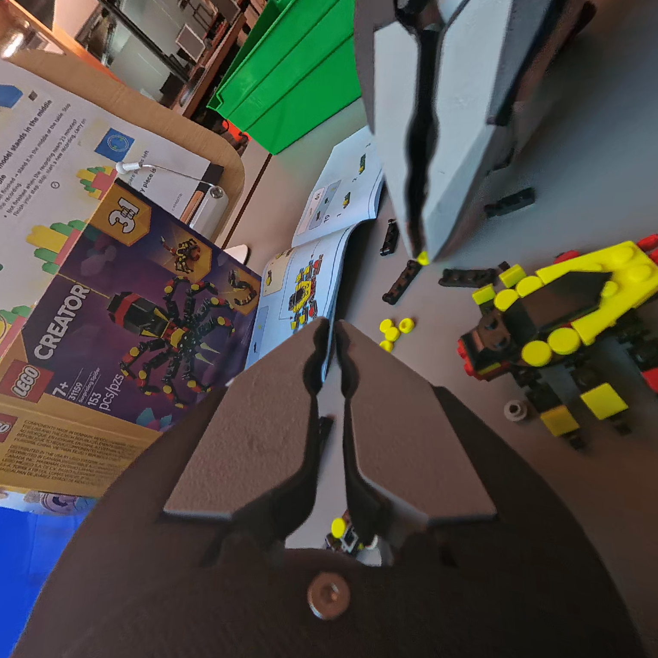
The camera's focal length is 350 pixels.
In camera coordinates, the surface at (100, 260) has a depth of 23 centimeters.
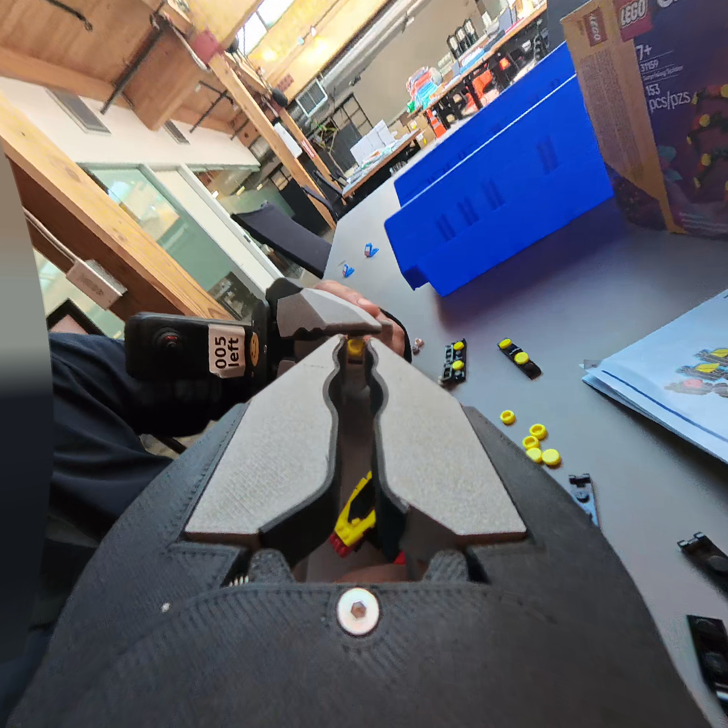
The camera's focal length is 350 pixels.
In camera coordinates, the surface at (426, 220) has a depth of 32 centimeters.
